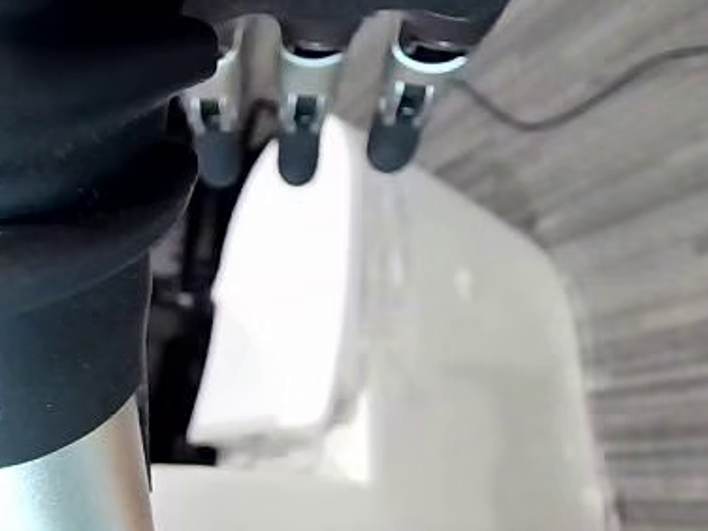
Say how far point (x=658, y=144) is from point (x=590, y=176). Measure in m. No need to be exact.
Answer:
0.09 m
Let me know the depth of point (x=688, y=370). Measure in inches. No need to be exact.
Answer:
27 in
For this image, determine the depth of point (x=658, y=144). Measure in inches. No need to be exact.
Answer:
30 in
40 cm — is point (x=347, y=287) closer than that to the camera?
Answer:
no
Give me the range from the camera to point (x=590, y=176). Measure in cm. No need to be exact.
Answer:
83 cm
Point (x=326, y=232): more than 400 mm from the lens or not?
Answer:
yes
